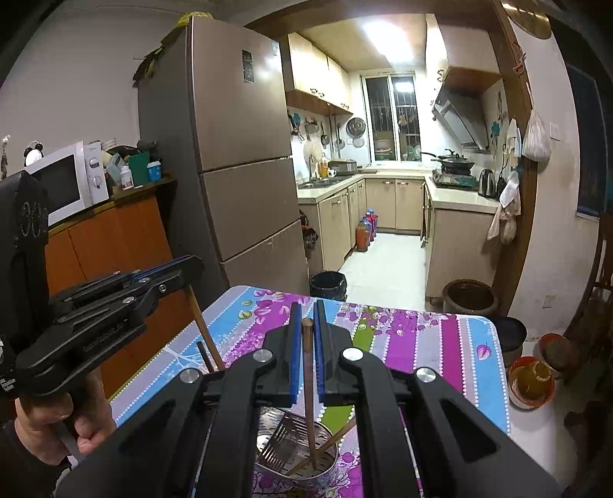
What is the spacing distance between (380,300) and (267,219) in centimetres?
114.2

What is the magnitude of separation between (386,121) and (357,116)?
426 mm

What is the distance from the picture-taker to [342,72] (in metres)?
2.331

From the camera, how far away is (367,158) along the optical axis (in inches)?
119.82

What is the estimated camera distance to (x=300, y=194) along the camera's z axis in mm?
1816

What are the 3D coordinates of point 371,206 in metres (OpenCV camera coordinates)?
(0.806, -0.601, 2.880)

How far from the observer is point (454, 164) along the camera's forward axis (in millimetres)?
1563

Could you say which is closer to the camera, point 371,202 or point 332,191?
point 332,191

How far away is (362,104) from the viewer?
2.742 metres

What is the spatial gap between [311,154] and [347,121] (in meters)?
0.935

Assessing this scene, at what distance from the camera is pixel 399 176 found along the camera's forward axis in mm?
2573

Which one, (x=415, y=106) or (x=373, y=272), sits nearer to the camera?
(x=373, y=272)

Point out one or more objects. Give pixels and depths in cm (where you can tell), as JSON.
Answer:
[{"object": "brown pot", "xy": [470, 297], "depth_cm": 124.7}, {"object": "black bin", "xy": [328, 285]}, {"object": "refrigerator", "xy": [238, 161], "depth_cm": 84.1}]

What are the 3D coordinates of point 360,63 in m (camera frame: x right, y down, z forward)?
(0.678, -2.441, 2.237)

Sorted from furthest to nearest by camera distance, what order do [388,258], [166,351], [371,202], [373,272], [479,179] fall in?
[371,202], [388,258], [373,272], [479,179], [166,351]

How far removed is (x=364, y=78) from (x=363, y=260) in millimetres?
2566

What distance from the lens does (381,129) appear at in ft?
9.472

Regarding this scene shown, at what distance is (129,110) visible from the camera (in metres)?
0.807
